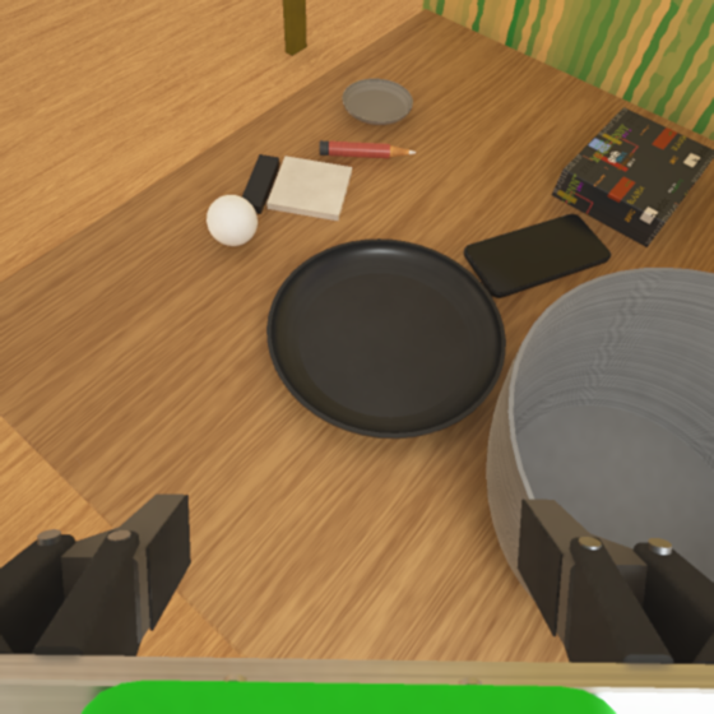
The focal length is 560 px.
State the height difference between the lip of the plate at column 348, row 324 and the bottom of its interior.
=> 2 centimetres
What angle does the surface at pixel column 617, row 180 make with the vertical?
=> 90 deg
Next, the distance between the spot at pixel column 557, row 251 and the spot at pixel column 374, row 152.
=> 23 centimetres
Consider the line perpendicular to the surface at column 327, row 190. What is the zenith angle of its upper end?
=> 0 deg
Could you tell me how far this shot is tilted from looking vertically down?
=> 32 deg
